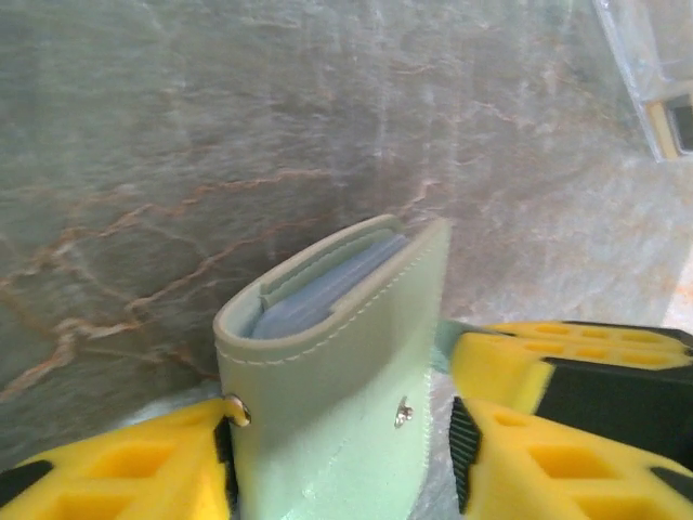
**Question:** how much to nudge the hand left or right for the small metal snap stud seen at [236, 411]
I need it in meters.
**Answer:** 0.019 m to the left

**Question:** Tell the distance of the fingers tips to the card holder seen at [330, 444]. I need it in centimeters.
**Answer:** 0.7 cm

